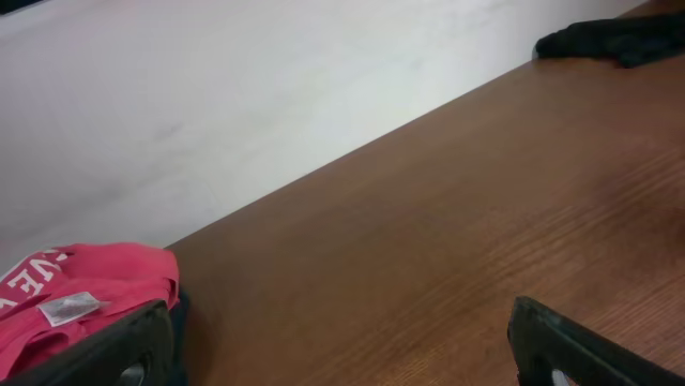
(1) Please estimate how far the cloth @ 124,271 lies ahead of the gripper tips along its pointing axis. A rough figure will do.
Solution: 20 cm
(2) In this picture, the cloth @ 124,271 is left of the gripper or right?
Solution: left
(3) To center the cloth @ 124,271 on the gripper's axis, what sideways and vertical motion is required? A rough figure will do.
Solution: left 22 cm; down 15 cm
